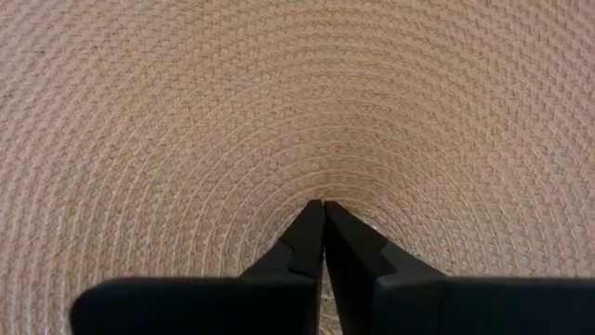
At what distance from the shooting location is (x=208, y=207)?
4.25 inches

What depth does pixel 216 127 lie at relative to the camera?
0.350 ft

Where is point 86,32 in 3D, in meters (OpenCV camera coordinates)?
(-0.074, -0.047, 0.104)

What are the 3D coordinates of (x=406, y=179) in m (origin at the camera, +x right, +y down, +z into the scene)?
(0.039, 0.004, 0.109)

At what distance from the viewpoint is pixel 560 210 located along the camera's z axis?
105mm

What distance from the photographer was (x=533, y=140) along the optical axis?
0.106 metres

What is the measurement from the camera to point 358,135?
0.109m

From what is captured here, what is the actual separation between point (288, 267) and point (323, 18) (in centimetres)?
8.7

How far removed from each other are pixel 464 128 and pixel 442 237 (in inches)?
1.57

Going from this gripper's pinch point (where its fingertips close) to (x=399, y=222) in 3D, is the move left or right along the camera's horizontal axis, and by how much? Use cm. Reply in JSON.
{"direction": "right", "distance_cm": 2.6}

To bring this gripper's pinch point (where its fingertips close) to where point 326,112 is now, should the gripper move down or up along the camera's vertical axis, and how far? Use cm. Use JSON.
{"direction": "up", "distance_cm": 3.8}

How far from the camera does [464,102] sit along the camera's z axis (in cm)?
10.7

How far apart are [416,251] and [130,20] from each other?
0.429 feet

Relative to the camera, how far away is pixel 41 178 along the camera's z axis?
0.104m

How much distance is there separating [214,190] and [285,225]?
2.8 centimetres

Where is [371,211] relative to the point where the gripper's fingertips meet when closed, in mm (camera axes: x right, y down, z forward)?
(16, -3, 1)

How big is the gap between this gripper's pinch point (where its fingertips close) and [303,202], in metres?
0.011

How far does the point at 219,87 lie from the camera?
0.348 feet

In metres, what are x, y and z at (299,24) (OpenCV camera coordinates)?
(0.001, -0.050, 0.106)

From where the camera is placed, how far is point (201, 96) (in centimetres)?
10.7

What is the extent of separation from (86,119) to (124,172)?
0.074 feet

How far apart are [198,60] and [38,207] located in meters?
0.075
